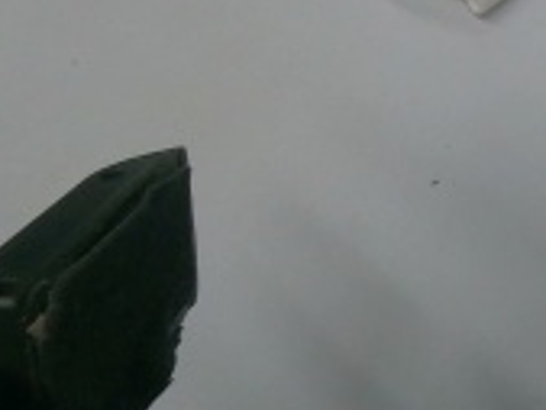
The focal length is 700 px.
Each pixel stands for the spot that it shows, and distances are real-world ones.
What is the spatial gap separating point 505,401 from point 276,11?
5.45 inches

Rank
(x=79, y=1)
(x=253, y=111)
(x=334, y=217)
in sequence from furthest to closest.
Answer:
(x=79, y=1), (x=253, y=111), (x=334, y=217)

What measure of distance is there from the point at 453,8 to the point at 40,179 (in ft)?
0.413

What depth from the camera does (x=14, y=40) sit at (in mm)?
245

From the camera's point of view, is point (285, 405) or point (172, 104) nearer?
point (285, 405)

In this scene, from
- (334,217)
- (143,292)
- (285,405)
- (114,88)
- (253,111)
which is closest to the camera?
(143,292)

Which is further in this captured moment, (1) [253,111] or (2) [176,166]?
(1) [253,111]

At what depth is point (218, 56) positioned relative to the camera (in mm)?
216

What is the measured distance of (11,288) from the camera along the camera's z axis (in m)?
0.068

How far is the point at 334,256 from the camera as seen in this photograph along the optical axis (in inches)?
6.54

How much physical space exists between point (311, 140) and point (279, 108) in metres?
0.016

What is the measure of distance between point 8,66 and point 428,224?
0.148m

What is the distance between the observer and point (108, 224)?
77 mm

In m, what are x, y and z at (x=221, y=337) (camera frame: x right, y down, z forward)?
(-0.010, 0.029, 0.163)

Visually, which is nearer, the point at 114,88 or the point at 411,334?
the point at 411,334

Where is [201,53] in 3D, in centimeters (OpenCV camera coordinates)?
(-2.1, -4.6, 21.9)

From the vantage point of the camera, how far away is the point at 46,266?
0.070m

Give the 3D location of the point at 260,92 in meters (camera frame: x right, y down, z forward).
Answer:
(-0.003, -0.032, 0.203)

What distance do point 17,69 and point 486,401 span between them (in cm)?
17.6

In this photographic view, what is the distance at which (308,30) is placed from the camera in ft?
0.696

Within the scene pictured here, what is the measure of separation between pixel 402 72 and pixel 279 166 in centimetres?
4.4

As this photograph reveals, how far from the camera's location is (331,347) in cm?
15.4

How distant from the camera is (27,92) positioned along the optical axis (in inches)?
9.00
